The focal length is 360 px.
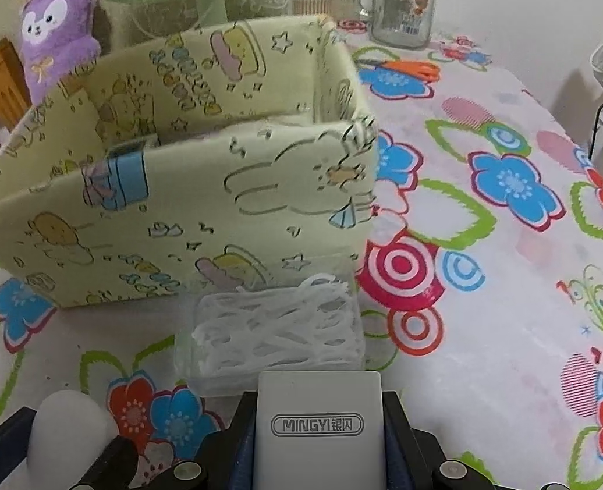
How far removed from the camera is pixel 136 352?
0.569 feet

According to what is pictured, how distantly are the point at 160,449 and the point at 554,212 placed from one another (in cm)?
29.5

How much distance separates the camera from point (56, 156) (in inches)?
7.60

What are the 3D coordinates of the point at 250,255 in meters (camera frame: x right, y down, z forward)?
(-0.023, 0.004, 0.163)

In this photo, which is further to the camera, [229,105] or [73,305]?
[229,105]

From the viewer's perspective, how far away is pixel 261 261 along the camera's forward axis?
0.548 feet

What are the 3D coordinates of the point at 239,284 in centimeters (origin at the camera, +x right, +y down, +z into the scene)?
(-3.2, 2.0, 18.2)

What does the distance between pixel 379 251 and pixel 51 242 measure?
6.79 inches

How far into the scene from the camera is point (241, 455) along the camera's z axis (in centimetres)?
7.8

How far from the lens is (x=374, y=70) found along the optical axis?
13.77 inches

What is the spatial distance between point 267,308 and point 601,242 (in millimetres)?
245

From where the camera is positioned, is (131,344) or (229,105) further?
(229,105)

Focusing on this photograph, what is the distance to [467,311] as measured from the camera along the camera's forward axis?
17.5 centimetres

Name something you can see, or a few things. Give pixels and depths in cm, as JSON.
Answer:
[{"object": "white MINGYI charger block", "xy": [318, 439], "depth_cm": 8.9}, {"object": "yellow cartoon-print fabric bin", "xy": [181, 210], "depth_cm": 13.5}]

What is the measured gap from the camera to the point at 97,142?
0.786ft

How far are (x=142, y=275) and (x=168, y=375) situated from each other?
52mm

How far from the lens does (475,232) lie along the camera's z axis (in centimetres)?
20.7

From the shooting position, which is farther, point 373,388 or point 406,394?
point 406,394
